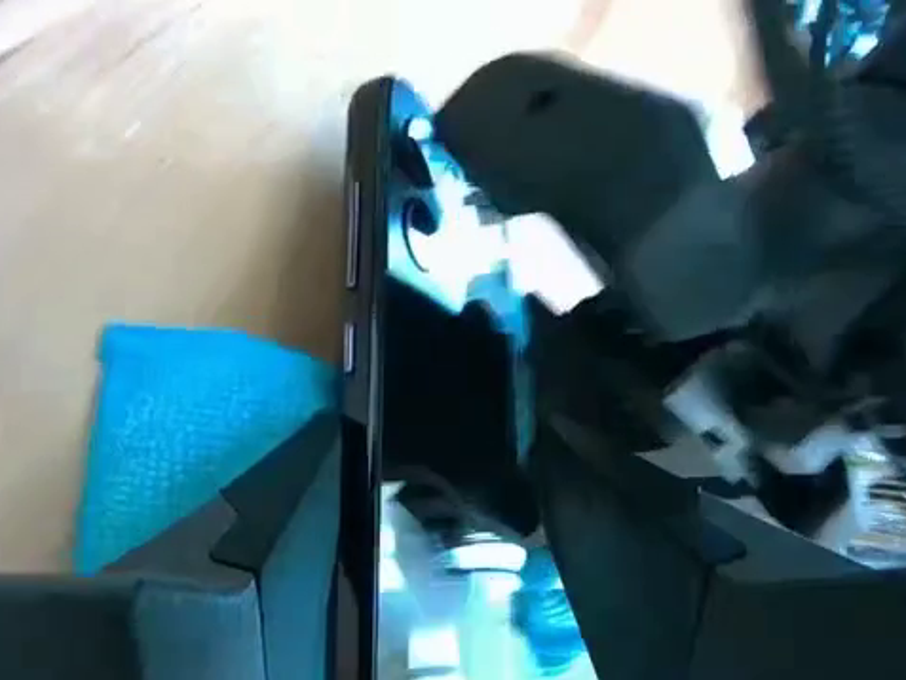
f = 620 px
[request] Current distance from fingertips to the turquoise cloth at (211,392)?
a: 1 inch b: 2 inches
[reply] b
